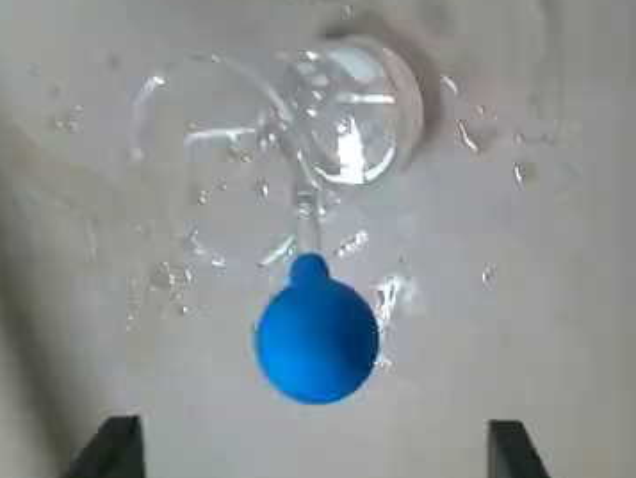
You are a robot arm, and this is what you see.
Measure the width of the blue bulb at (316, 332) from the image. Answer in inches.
Roughly 1.2 inches.
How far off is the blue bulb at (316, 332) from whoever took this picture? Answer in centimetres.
The blue bulb at (316, 332) sits about 17.3 centimetres away.
